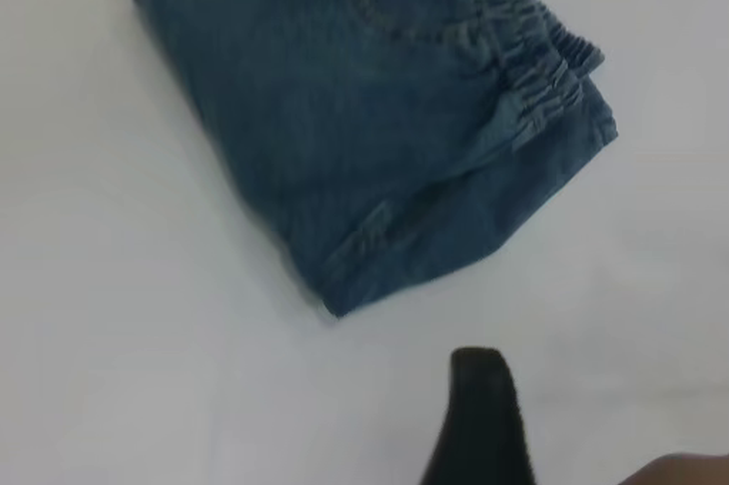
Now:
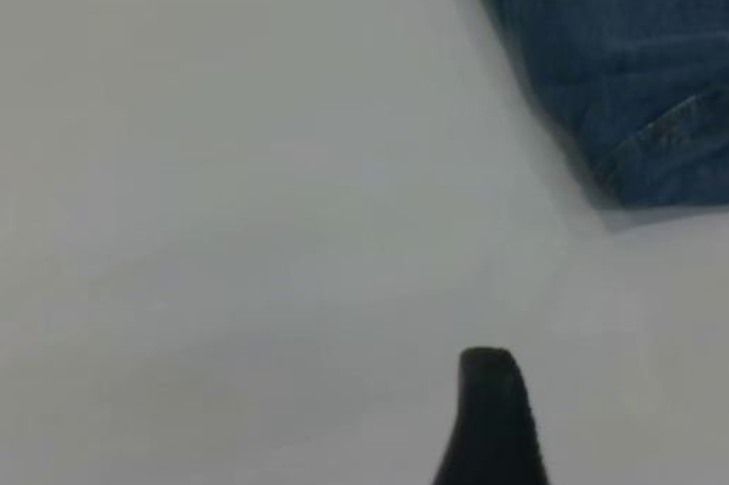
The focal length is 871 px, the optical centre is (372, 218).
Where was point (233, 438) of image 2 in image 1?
out of view
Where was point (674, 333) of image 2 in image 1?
[386, 420]
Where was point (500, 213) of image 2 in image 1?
[224, 333]
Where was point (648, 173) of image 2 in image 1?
[352, 282]
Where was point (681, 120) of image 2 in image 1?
[376, 225]
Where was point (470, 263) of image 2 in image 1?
[202, 394]
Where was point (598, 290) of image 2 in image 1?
[320, 393]
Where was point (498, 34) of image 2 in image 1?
[200, 129]
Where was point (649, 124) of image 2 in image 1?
[349, 235]
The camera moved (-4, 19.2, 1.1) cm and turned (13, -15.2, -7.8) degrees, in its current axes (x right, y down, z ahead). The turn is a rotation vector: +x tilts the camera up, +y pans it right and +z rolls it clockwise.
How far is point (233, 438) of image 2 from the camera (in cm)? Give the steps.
In image 1: out of view, so can't triangulate
Estimated depth ≈ 42.2 cm
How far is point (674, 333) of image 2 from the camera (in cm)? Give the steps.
In image 1: (386, 420)
Lens distortion: small
Corrected for the turn = (386, 420) rotated by (-13, 15.2, 7.8) degrees = (589, 674)
Disparity in y = 674 - 333 = 341 px
Pixels from centre = 674 - 218 = 456 px
Depth = (focal length · move down - pixels from centre · move ahead) / disparity = (871 · 19.2 - 456 · 1.1) / 341 = (16723.2 - 501.6) / 341 = 16221.6 / 341 = 47.6 cm
